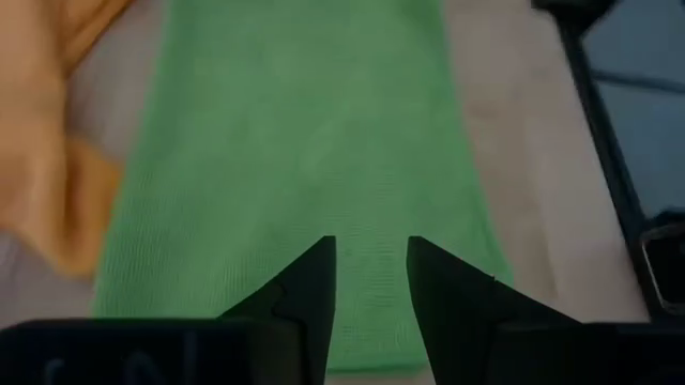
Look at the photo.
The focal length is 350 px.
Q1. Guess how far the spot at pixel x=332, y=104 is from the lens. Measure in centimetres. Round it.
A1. 22

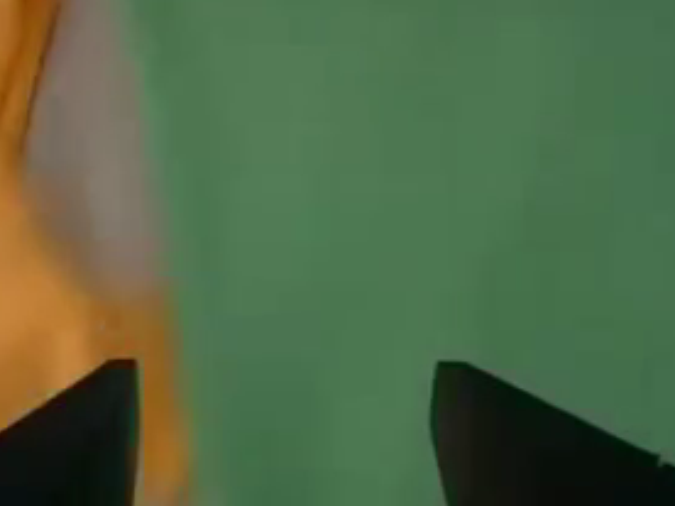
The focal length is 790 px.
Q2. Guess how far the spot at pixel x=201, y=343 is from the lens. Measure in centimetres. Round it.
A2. 22

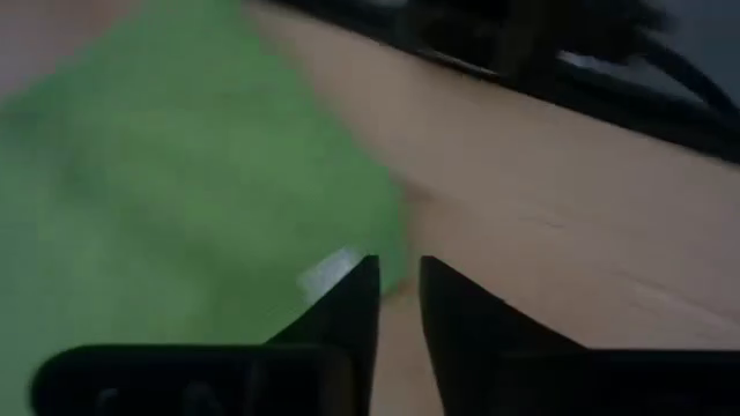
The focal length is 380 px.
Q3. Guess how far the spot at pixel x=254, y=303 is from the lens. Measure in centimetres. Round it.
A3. 16

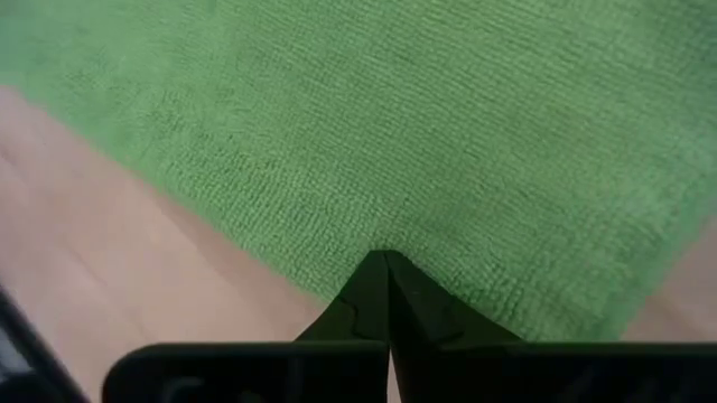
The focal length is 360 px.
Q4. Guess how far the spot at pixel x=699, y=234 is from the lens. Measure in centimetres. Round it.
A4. 8

